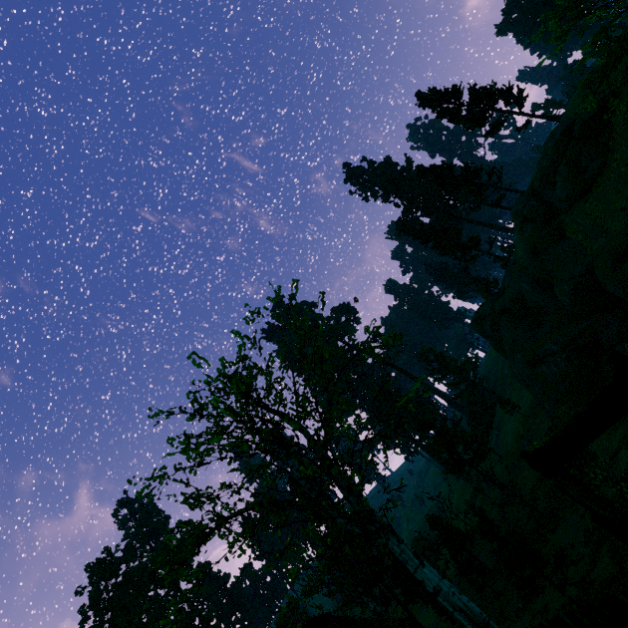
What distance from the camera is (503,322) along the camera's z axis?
36212 millimetres

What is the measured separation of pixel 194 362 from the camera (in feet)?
37.5

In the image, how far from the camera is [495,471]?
5061 cm

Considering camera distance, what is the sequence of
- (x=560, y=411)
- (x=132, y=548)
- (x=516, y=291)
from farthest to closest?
(x=132, y=548)
(x=516, y=291)
(x=560, y=411)

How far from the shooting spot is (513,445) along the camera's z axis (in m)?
37.7

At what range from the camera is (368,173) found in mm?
69699

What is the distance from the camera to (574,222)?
94.8ft

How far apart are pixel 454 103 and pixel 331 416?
41.8m

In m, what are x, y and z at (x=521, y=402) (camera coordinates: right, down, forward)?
(29.97, 12.73, 46.15)

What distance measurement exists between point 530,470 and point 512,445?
875 centimetres

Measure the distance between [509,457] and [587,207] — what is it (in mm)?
27914

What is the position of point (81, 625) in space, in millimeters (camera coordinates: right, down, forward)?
(-36443, 48691, 49587)

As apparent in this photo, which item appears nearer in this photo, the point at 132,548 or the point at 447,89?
the point at 447,89

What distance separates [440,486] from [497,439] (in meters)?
37.0

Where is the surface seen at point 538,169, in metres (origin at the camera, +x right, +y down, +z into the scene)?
(21.60, -13.87, 30.83)

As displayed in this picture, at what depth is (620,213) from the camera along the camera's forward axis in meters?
24.6

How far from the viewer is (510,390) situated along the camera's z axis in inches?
2094

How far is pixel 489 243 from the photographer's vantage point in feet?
142

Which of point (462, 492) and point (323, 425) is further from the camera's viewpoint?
point (462, 492)

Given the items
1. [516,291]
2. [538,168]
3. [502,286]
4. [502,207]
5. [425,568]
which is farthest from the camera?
[502,207]

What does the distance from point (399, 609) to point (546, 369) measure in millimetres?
60012

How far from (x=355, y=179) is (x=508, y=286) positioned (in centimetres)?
4600

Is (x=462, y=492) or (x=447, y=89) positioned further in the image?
(x=462, y=492)
